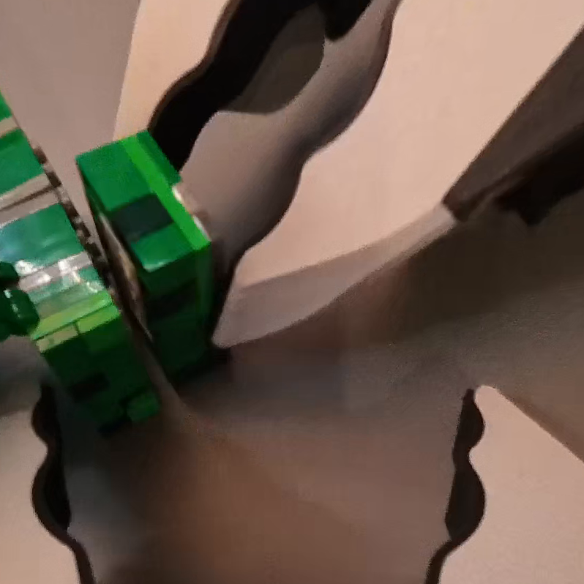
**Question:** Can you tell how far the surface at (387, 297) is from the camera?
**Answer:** roughly 16.3 centimetres

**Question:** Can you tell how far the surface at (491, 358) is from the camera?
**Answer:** roughly 15.5 centimetres

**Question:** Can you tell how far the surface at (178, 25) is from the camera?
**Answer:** roughly 13.0 centimetres

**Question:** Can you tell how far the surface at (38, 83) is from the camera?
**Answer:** roughly 20.1 centimetres

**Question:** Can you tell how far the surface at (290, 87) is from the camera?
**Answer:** roughly 17.4 centimetres

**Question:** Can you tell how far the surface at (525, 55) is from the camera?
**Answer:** roughly 10.3 centimetres

